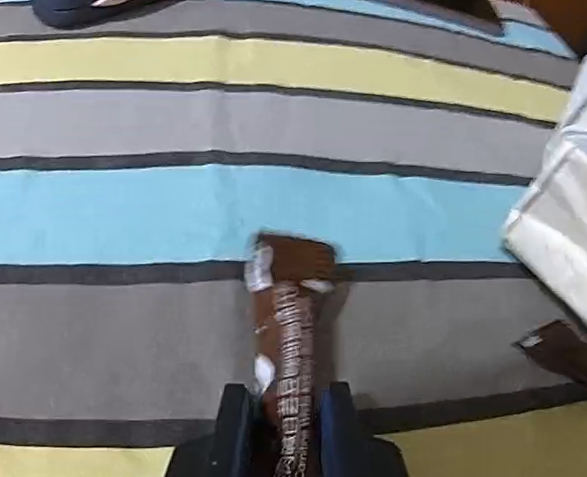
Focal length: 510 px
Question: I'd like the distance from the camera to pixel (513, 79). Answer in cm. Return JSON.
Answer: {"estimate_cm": 28.5}

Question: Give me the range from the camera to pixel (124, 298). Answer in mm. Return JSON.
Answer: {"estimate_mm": 141}

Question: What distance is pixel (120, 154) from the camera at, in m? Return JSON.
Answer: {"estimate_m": 0.180}

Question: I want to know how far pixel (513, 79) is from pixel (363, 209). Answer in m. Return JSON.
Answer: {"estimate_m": 0.177}

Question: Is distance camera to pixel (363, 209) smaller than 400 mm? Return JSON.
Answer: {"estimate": true}

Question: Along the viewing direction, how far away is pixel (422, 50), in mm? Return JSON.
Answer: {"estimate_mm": 283}

